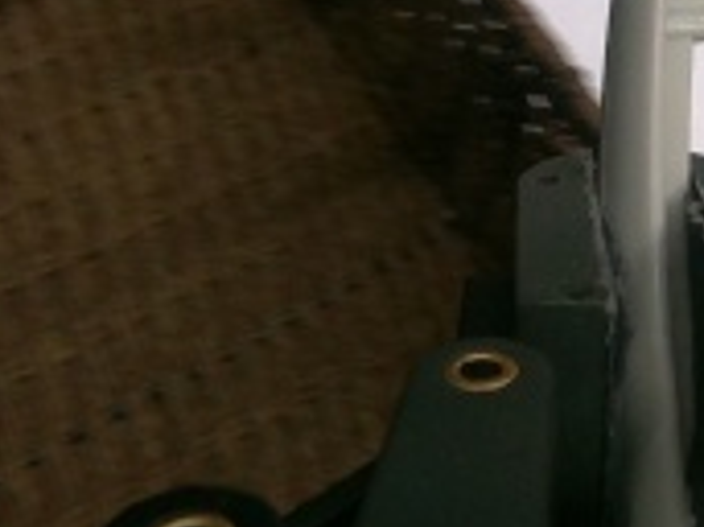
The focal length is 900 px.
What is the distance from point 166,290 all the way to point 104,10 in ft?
0.373

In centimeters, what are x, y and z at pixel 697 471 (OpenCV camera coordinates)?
(3.3, 2.0, 8.4)

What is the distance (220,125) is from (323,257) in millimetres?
62

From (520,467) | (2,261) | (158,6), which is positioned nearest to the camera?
(520,467)

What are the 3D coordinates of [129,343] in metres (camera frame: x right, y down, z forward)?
(-0.065, 0.024, 0.300)

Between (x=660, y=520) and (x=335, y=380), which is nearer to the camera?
(x=660, y=520)

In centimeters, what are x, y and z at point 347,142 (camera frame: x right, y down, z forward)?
(0.0, -4.4, 33.2)

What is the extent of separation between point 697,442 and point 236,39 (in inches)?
11.48

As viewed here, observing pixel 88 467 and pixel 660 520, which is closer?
pixel 660 520

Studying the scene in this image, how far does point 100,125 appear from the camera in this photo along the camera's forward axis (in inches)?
12.96

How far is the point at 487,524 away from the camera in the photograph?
0.191ft

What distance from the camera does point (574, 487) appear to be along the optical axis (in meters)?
0.080

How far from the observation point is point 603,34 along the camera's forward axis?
0.370 m

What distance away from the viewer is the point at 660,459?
8.5cm

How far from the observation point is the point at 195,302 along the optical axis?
306 millimetres

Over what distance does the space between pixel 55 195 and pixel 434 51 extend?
13.4 centimetres

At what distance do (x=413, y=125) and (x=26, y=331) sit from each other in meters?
0.137

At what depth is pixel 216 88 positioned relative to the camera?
338mm

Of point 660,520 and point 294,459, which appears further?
point 294,459

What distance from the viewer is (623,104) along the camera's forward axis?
0.324ft

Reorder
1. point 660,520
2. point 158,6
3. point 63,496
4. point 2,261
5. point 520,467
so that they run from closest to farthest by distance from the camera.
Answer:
point 520,467, point 660,520, point 63,496, point 2,261, point 158,6

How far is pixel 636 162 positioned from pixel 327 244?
22.3 centimetres

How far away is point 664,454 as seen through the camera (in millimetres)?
85
